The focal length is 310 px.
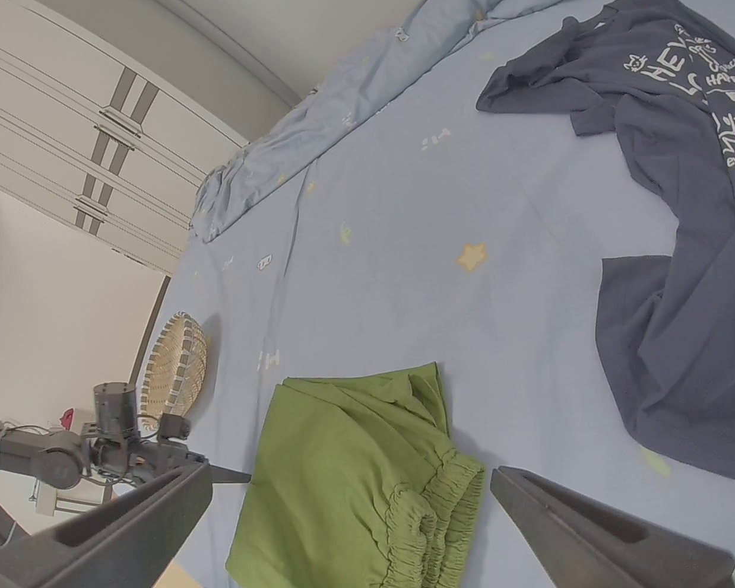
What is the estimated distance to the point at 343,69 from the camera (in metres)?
0.744

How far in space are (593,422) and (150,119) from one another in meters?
1.725

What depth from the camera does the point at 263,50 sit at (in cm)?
131.5

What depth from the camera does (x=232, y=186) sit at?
994mm

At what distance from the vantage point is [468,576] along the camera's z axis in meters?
0.172

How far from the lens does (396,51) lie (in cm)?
58.6

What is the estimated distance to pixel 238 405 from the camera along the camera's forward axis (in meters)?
0.461

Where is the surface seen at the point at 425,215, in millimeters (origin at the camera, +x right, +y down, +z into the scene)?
(74, -100, 389)

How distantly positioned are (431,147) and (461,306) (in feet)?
0.917

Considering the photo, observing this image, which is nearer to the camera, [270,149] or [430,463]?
[430,463]

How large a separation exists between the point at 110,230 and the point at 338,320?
2.313m

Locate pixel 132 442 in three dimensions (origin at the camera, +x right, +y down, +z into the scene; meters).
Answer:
(-0.283, 0.176, 0.282)

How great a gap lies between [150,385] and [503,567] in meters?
0.827

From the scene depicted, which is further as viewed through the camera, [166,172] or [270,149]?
[166,172]

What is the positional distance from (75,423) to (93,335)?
3.467ft

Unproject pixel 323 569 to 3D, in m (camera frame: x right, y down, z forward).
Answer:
(-0.036, 0.249, 0.212)

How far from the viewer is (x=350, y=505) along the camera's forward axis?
23.7cm

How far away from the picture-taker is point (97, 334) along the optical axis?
8.681 feet

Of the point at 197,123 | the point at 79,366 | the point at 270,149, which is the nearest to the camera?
the point at 270,149

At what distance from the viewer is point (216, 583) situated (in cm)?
30.4

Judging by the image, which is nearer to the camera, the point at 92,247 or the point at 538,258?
the point at 538,258

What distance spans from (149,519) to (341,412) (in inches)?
10.14

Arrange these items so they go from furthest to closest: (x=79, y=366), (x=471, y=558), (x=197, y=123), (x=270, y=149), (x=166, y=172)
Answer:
(x=79, y=366)
(x=166, y=172)
(x=197, y=123)
(x=270, y=149)
(x=471, y=558)
